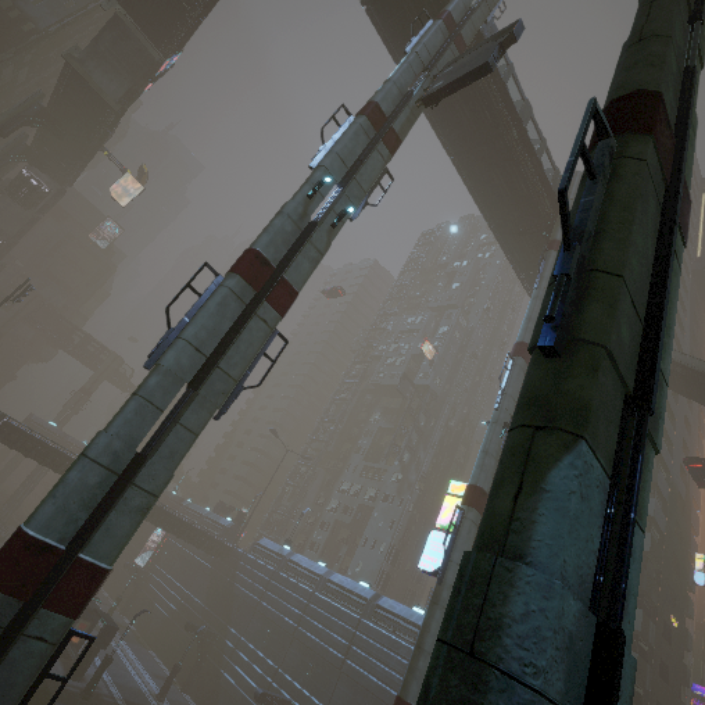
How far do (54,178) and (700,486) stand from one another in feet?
257

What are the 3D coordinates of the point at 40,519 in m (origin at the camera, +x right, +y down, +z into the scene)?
(-6.73, 3.60, 9.80)

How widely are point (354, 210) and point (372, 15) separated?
18.9 meters

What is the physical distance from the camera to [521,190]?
32.4m

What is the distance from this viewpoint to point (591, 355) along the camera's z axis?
13.1 ft

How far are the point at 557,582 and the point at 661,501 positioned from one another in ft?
159

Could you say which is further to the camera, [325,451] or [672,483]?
[325,451]

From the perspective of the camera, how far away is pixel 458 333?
7061 cm

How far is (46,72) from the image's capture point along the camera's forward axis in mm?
62158

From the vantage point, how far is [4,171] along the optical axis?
192ft

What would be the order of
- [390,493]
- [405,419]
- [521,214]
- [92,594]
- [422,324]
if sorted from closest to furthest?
[92,594]
[521,214]
[390,493]
[405,419]
[422,324]

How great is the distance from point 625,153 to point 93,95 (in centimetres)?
4920

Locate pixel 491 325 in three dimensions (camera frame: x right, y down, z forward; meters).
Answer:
(24.51, -4.88, 77.58)

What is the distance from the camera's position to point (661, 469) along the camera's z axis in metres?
42.0

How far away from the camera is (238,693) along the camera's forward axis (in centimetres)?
3795

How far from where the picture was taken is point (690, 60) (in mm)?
7671

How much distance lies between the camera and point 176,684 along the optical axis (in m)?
42.0

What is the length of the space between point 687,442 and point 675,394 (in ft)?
19.0

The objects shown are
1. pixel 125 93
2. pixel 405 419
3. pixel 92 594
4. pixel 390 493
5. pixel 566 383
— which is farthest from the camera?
pixel 405 419

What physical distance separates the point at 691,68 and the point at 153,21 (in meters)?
40.9

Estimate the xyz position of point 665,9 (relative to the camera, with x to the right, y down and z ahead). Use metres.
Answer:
(5.41, -5.94, 7.40)

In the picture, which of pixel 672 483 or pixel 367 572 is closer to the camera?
pixel 672 483

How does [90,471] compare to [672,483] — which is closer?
[90,471]
